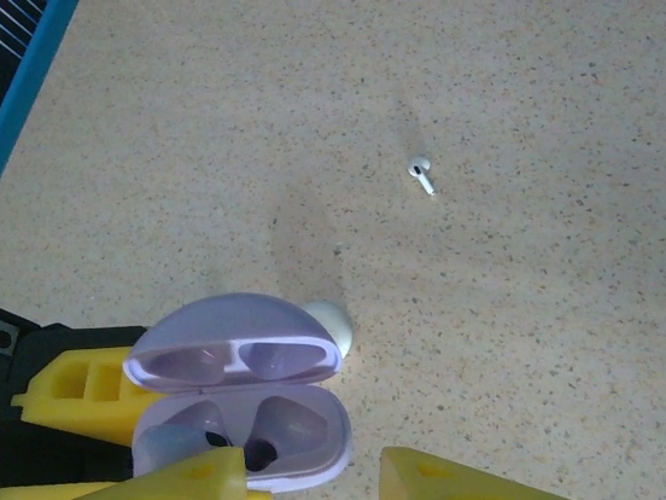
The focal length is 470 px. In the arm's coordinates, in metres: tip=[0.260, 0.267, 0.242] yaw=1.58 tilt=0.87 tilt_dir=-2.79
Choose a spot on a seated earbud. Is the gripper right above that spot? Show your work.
Seated earbud: pixel (176, 446)
Going straight down, the gripper lands at: (323, 469)
Offset right in the picture ≈ -0.024 m
Offset up in the picture ≈ 0.004 m
Picture right, in the arm's axes = (cos(yaw), sin(yaw)) = (cos(1.58), sin(1.58)) = (-0.009, 1.000)
Picture up, in the arm's axes = (-sin(yaw), cos(yaw)) = (-1.000, -0.009)
Move = offset right × picture right + offset up × picture up = -0.024 × (-0.009, 1.000) + 0.004 × (-1.000, -0.009) = (-0.004, -0.024) m
New position = tip + move = (0.260, 0.267) + (-0.004, -0.024) = (0.256, 0.243) m
Distance to move = √((-0.004)² + (-0.024)²) = 0.024 m
Lined up (within 0.02 m)? 0.024 ≥ 0.02, so no
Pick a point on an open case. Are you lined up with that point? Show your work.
Open case: pixel (280, 428)
Going straight down, the gripper lands at: (323, 469)
Offset right in the picture ≈ -0.009 m
Offset up in the picture ≈ 0.008 m
Picture right, in the arm's axes = (cos(yaw), sin(yaw)) = (cos(1.58), sin(1.58)) = (-0.009, 1.000)
Picture up, in the arm's axes = (-sin(yaw), cos(yaw)) = (-1.000, -0.009)
Move = offset right × picture right + offset up × picture up = -0.009 × (-0.009, 1.000) + 0.008 × (-1.000, -0.009) = (-0.008, -0.009) m
New position = tip + move = (0.260, 0.267) + (-0.008, -0.009) = (0.252, 0.258) m
Distance to move = √((-0.008)² + (-0.009)²) = 0.012 m
Lined up (within 0.02 m)? 0.012 < 0.02, so yes
